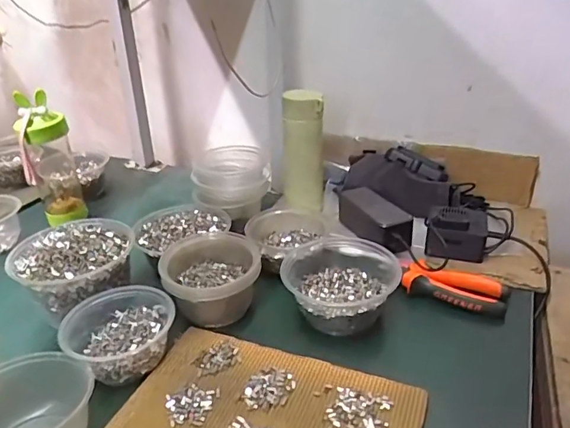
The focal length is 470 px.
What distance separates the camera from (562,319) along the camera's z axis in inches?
21.50

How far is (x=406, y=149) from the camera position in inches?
29.90

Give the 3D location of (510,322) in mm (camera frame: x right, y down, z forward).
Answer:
(272, 131, 571)

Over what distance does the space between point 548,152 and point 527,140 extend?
0.16 m

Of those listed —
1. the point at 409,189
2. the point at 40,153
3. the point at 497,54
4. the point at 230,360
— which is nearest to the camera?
the point at 230,360

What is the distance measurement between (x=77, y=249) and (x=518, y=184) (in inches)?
24.91

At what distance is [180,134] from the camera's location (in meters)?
1.06

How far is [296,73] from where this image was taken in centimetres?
74.1

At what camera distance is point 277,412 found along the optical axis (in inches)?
17.20

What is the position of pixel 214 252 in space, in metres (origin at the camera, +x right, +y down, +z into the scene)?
(-0.088, 0.049, 0.596)

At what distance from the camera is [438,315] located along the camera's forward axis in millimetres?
576

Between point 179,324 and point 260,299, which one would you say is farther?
point 260,299

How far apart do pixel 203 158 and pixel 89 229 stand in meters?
0.24

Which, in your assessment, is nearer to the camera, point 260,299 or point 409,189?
point 260,299

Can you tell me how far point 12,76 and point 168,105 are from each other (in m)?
0.50

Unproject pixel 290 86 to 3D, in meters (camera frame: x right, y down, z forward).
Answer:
(0.009, -0.207, 0.768)

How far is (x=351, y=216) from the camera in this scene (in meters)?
0.71

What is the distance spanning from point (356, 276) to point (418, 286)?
7.5cm

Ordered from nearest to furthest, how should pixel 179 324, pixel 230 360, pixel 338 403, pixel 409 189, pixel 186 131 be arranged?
pixel 338 403
pixel 230 360
pixel 179 324
pixel 409 189
pixel 186 131

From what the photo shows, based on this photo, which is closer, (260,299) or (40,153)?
(260,299)

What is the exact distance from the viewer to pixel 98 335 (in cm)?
52.1

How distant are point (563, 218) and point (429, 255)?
23.5 cm

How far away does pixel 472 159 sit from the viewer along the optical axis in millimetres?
741
